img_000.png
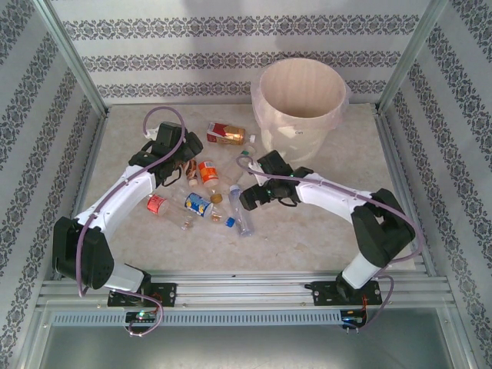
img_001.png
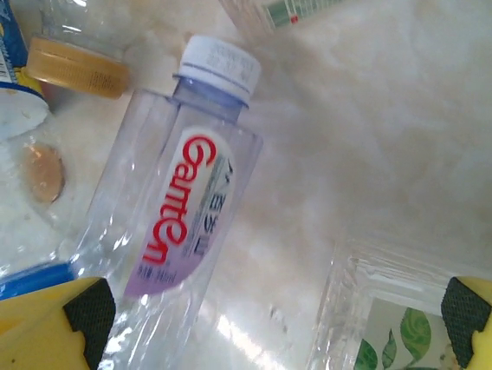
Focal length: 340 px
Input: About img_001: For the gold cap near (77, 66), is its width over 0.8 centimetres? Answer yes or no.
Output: Yes.
